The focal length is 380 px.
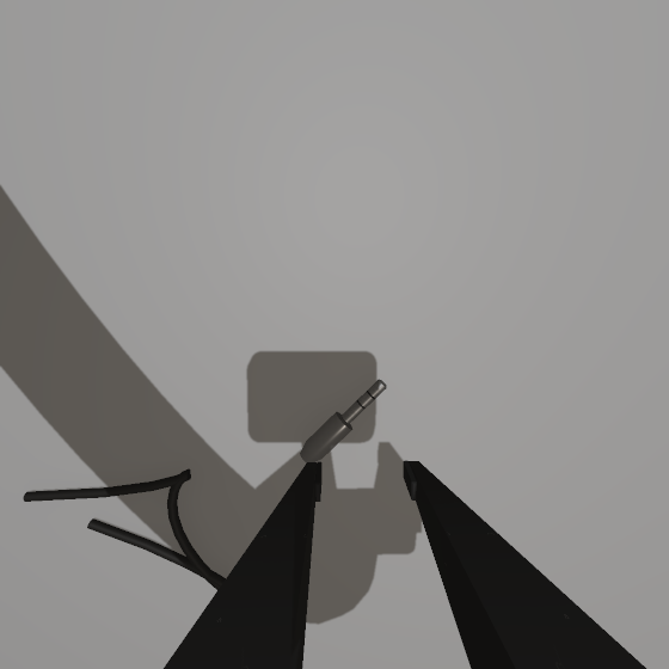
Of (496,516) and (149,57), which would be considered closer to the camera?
(149,57)

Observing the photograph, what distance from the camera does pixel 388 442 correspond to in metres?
0.217

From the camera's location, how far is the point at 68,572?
226 millimetres

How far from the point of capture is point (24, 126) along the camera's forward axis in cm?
19.7

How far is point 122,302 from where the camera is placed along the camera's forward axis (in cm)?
20.8

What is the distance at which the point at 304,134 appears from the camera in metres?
0.198

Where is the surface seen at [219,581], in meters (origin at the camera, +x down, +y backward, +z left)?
(0.143, -0.221, 0.067)

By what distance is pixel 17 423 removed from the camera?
215 millimetres

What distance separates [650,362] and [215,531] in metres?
0.264

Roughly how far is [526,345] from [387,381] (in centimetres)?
7.9

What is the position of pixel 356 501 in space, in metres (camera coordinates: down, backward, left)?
(0.096, -0.221, -0.013)

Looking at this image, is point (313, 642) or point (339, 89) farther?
point (313, 642)

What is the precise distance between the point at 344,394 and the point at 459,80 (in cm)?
17.4

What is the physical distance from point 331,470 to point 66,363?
159 mm

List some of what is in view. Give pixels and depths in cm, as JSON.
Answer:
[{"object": "plug", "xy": [338, 427], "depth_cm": 20.2}]

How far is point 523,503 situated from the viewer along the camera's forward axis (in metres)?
0.221

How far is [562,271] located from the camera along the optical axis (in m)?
0.206

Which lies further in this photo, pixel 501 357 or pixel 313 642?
pixel 313 642
